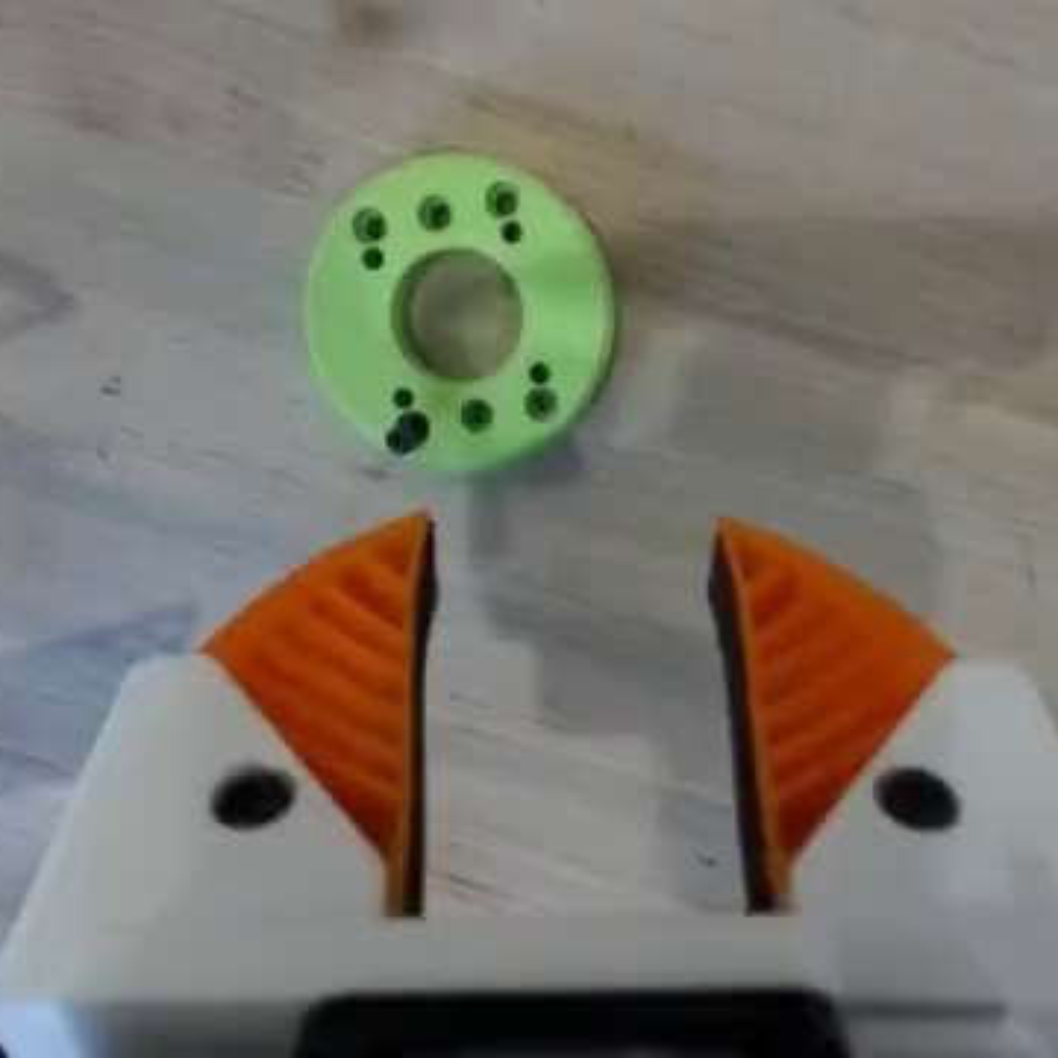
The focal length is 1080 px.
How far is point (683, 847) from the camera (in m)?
0.352
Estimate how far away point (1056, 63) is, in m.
0.302
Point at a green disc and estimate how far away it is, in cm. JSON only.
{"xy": [448, 204], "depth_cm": 30.3}
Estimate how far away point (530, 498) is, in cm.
33.4
